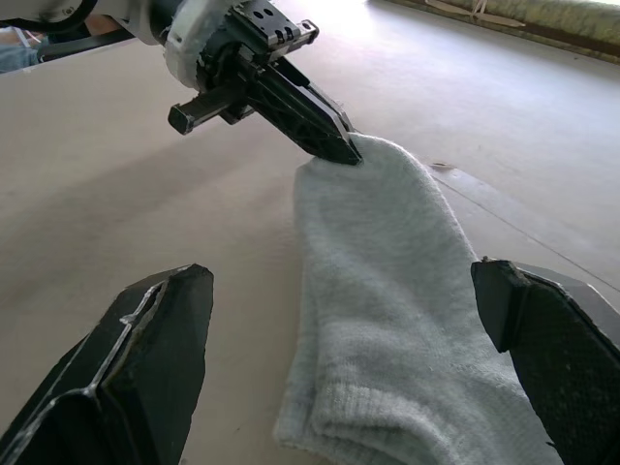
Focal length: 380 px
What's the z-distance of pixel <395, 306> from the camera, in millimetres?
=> 159
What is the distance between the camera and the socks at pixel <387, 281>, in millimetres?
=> 169
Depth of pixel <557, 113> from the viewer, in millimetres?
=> 277
